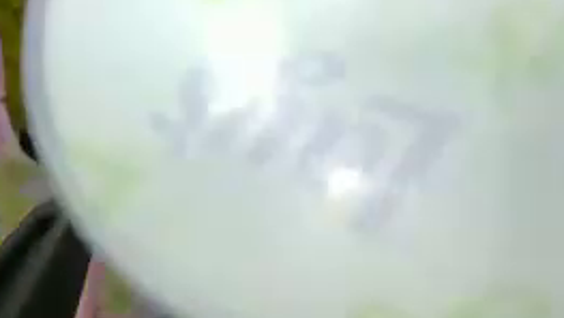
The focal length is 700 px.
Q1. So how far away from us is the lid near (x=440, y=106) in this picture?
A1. Its depth is about 2.3 in.

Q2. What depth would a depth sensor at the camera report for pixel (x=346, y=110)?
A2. I'd estimate 2.3 in.

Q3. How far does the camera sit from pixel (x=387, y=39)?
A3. 2.4 in.

